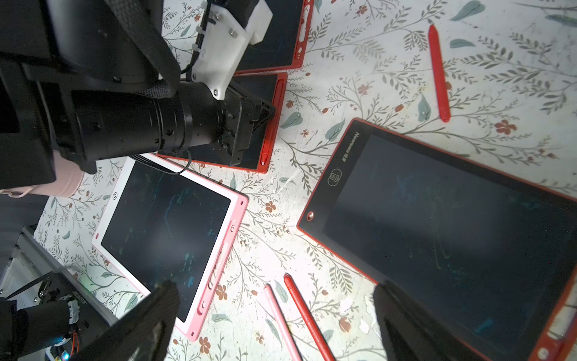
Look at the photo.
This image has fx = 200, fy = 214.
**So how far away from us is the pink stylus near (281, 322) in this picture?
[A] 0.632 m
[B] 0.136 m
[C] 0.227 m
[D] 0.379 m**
[C]

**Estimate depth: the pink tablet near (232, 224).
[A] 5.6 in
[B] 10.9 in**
[B]

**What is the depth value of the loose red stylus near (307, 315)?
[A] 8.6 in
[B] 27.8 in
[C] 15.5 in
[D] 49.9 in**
[A]

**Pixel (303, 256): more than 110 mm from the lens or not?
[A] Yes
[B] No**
[A]

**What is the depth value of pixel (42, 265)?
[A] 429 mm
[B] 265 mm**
[A]

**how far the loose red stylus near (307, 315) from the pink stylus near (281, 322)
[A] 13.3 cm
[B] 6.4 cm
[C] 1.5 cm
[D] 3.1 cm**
[D]

